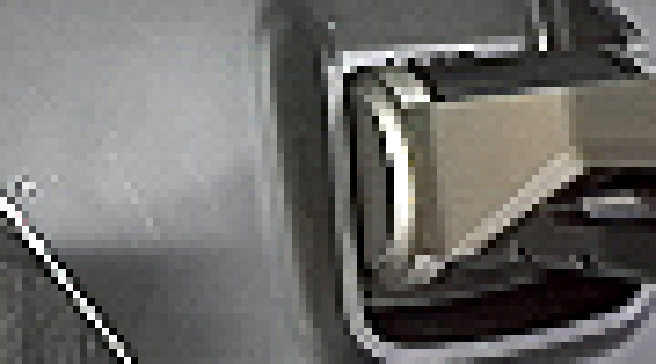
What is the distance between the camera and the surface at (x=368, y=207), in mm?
Looks like 377 mm.

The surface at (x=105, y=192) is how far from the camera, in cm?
Approximately 36.3 cm.

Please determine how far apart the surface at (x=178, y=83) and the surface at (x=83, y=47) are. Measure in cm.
It comes to 5.9 cm.

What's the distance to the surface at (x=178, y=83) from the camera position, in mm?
That's 381 mm.

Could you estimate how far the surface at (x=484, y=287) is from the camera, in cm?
I'd estimate 47.8 cm.

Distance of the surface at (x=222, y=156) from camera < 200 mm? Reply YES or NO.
NO

